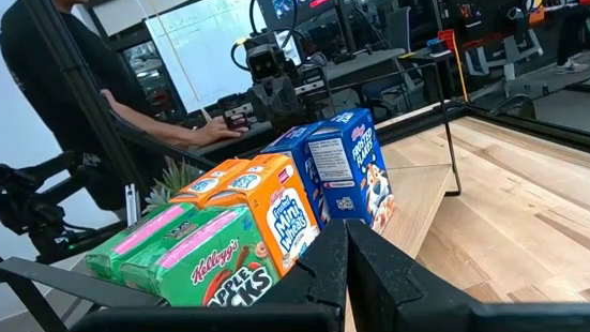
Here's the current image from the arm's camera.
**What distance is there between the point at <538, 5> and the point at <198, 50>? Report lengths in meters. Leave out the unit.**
2.768

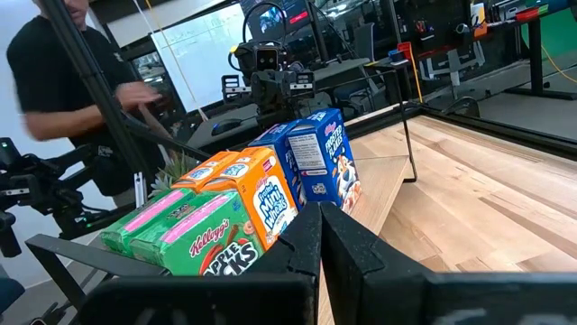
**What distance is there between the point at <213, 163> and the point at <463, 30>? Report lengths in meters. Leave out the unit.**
2.472

